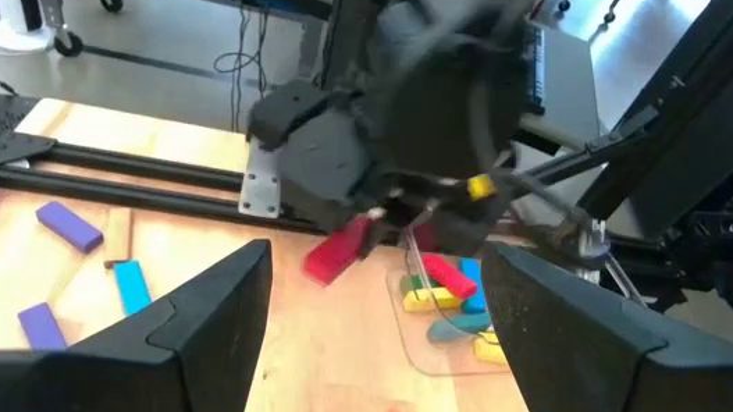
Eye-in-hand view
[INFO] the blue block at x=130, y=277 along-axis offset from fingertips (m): 0.309
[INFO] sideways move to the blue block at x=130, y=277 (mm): left 225
